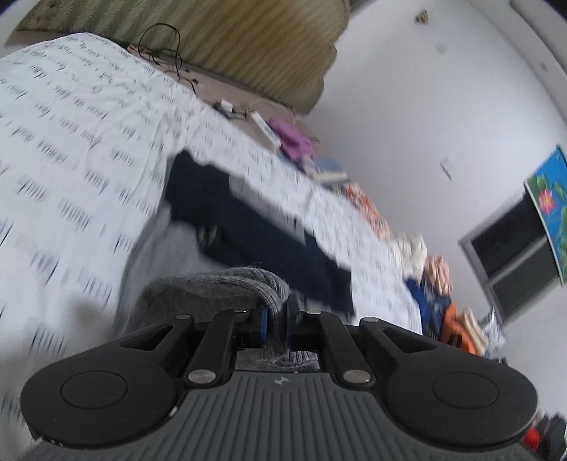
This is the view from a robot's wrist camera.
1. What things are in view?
A bed with a printed sheet, grey and dark garments, a padded headboard, a black cable, piles of clothes and a black gripper.
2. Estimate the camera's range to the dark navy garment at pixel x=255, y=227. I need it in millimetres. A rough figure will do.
438 millimetres
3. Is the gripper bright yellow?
No, it's black.
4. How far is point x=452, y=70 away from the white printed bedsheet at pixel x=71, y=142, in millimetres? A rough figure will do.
2525 millimetres
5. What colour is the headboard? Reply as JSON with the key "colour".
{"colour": "beige"}
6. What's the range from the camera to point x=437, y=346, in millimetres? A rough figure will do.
67 millimetres
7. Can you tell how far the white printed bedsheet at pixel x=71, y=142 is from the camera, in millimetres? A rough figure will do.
246 millimetres
